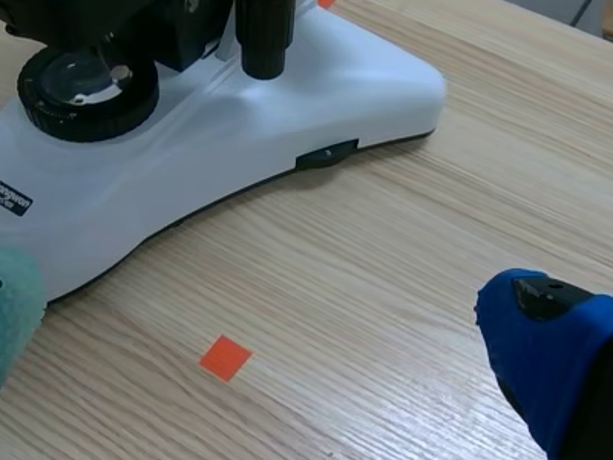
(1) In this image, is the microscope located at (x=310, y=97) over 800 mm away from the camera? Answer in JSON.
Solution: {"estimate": false}
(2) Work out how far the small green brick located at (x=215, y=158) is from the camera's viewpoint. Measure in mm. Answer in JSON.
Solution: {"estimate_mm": null}
